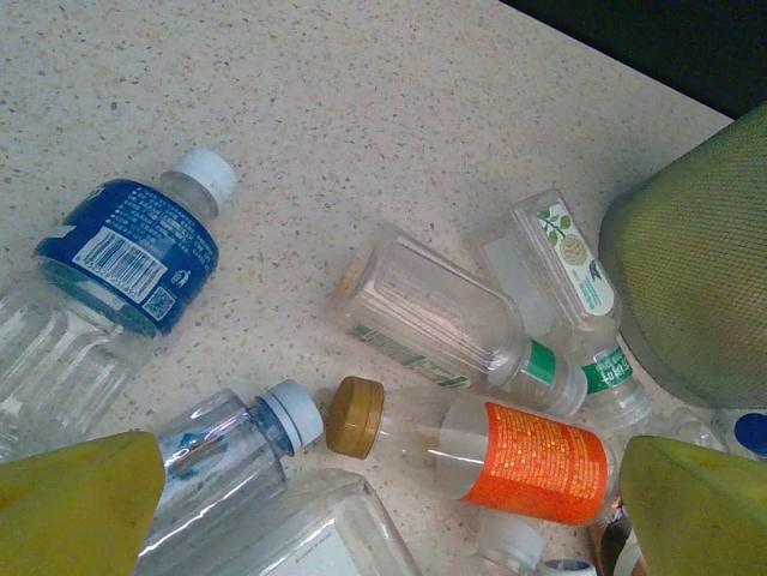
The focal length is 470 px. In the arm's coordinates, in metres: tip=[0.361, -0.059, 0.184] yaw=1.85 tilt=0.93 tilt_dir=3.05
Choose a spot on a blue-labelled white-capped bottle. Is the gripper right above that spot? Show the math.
Blue-labelled white-capped bottle: pixel (115, 276)
Going straight down, the gripper lands at: (264, 462)
Offset right in the picture ≈ -0.069 m
Offset up in the picture ≈ 0.069 m
Picture right, in the arm's axes = (cos(yaw), sin(yaw)) = (cos(1.85), sin(1.85)) = (-0.276, 0.961)
Picture up, in the arm's axes = (-sin(yaw), cos(yaw)) = (-0.961, -0.276)
Move = offset right * picture right + offset up * picture up = -0.069 * (-0.276, 0.961) + 0.069 * (-0.961, -0.276) = (-0.047, -0.085) m
Goal = tip + move = (0.361, -0.059) + (-0.047, -0.085) = (0.314, -0.144) m
Length of the move = sqrt((-0.047)^2 + (-0.085)^2) = 0.097 m
Lined up (within 0.02 m)? 0.097 >= 0.02, so no
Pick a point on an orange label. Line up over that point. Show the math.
Orange label: pixel (544, 471)
Going straight down, the gripper lands at: (264, 462)
Offset right in the picture ≈ 0.141 m
Offset up in the picture ≈ -0.003 m
Picture right, in the arm's axes = (cos(yaw), sin(yaw)) = (cos(1.85), sin(1.85)) = (-0.276, 0.961)
Picture up, in the arm's axes = (-sin(yaw), cos(yaw)) = (-0.961, -0.276)
Move = offset right * picture right + offset up * picture up = 0.141 * (-0.276, 0.961) + (-0.003) * (-0.961, -0.276) = (-0.036, 0.136) m
Goal = tip + move = (0.361, -0.059) + (-0.036, 0.136) = (0.325, 0.077) m
Length of the move = sqrt((-0.036)^2 + 0.136^2) = 0.141 m
Lined up before the move (within 0.02 m)? 0.141 >= 0.02, so no
